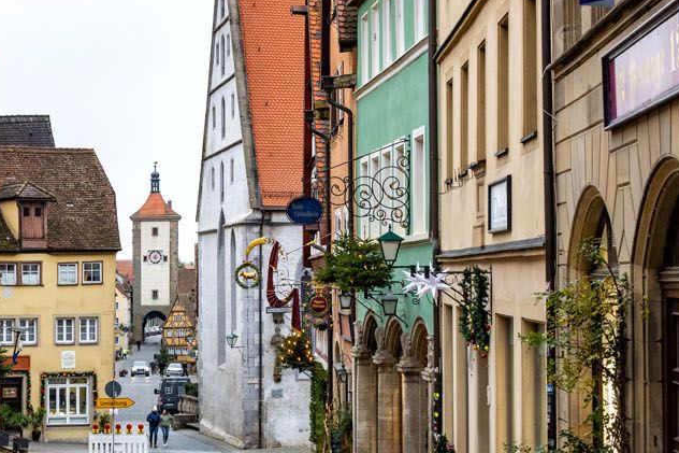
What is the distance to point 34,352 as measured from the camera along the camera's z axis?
6777 centimetres

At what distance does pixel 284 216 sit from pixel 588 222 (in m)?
44.8

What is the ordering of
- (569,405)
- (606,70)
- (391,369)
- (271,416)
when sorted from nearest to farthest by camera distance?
(606,70), (569,405), (391,369), (271,416)

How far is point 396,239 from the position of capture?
2699 cm

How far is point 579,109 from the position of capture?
1417 cm

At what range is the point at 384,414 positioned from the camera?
30.2 m

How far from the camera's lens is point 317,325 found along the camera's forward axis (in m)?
40.1

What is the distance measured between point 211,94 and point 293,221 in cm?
3226

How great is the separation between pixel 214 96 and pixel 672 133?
182 ft

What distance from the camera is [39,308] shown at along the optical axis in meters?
67.7

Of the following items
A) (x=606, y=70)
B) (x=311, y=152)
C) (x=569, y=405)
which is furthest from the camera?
(x=311, y=152)

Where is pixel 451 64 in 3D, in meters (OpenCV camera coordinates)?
(1.51, -2.20, 23.59)

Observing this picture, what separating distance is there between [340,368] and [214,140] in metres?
31.8

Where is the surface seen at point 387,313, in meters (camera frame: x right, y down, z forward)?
(0.79, 1.45, 28.94)

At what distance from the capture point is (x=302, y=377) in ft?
191

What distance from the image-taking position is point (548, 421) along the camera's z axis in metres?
15.4

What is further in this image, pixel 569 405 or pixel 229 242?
pixel 229 242

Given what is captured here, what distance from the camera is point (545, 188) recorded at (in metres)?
15.5

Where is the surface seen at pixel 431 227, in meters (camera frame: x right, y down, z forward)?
(1.32, 0.02, 25.20)

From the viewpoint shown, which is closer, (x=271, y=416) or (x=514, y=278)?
(x=514, y=278)

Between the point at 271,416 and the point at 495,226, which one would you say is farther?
the point at 271,416

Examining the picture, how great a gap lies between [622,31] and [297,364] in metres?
27.9

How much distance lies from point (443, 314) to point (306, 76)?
20.5m
